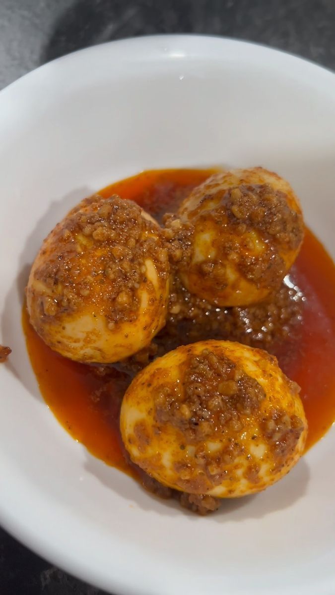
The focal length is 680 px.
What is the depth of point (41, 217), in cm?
24.7
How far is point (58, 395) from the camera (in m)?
0.23
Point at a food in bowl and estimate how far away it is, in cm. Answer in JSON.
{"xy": [214, 420], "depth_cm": 18.9}
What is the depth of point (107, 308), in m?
0.20
